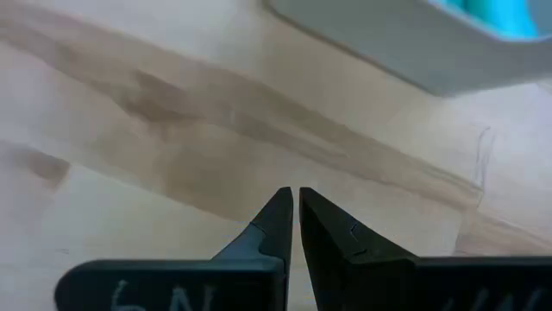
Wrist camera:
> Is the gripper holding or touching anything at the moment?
No, it doesn't appear to be holding anything.
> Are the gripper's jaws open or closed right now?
Closed, or very nearly so
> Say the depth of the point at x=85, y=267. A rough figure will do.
Approx. 34 millimeters.
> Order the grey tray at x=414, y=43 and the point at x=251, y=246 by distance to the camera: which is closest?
The point at x=251, y=246.
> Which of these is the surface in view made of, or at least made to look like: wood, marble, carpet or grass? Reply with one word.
Wood
